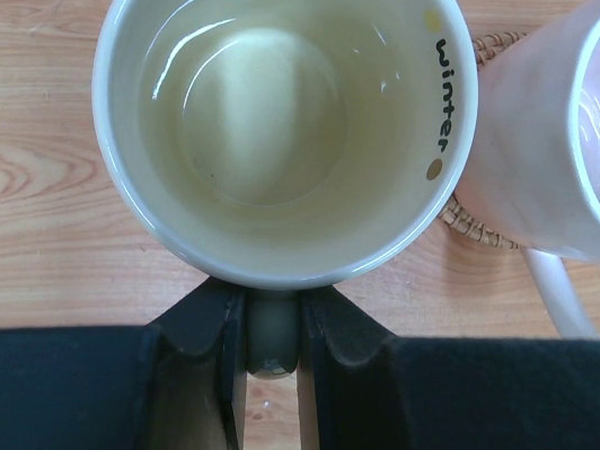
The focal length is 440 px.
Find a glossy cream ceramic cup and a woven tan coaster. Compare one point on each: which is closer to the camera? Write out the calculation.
Glossy cream ceramic cup: pixel (320, 115), depth ≈ 14.7 cm
Woven tan coaster: pixel (488, 45), depth ≈ 19.9 cm
Comparison: 14.7 < 19.9
Answer: glossy cream ceramic cup
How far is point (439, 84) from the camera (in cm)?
10.3
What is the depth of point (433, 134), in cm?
10.5
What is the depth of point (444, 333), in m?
0.20
